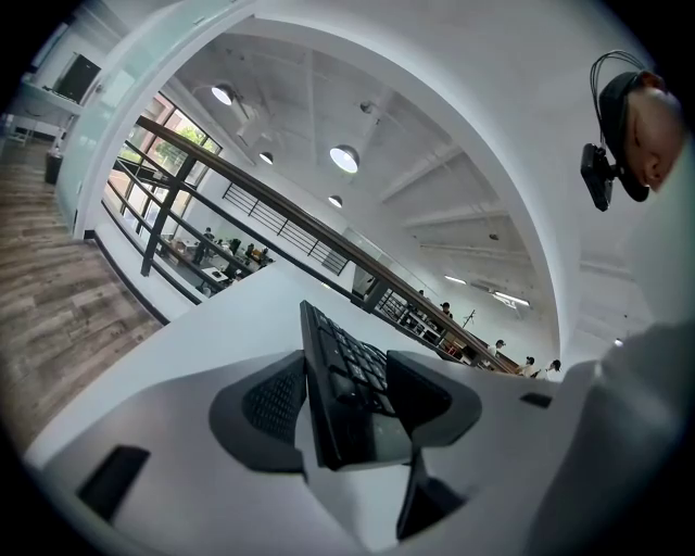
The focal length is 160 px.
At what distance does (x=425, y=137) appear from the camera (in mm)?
2067

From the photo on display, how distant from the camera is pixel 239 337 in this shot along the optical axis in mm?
164

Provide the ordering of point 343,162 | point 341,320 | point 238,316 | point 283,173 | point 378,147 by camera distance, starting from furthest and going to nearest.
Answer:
point 283,173, point 378,147, point 343,162, point 341,320, point 238,316

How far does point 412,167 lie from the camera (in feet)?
9.54

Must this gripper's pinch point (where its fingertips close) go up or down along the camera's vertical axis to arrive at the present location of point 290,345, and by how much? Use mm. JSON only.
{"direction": "down", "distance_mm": 47}

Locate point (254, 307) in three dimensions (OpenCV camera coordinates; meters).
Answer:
(-0.145, 0.052, 0.238)

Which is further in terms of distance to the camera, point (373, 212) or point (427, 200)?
point (373, 212)

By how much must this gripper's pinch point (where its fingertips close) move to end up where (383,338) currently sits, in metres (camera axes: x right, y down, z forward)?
(0.121, 0.168, 0.435)

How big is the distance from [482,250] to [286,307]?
5.04 meters

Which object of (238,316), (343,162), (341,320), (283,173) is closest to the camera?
(238,316)

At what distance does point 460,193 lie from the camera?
9.076 ft

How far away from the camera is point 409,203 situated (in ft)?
13.81

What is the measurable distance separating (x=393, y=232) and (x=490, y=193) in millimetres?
3295

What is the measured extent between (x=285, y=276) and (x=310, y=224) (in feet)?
0.97

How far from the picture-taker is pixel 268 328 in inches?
8.57

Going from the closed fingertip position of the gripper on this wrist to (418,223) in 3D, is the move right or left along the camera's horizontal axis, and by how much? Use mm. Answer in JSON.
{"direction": "right", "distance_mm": 2074}

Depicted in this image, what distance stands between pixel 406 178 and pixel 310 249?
11.404 feet

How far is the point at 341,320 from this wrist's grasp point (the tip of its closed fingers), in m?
0.35

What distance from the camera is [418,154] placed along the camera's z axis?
2501 mm

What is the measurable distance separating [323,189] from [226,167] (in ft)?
14.91

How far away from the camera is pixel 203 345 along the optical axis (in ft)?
0.39

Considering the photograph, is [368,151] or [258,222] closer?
[368,151]

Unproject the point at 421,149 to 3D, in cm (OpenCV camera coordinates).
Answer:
(132.6, -222.3, 234.5)

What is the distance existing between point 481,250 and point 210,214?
24.813 feet

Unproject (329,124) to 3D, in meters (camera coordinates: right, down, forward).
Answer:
(-0.347, -3.060, 2.641)

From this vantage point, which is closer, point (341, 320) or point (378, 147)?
point (341, 320)

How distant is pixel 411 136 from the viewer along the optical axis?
2.20 m
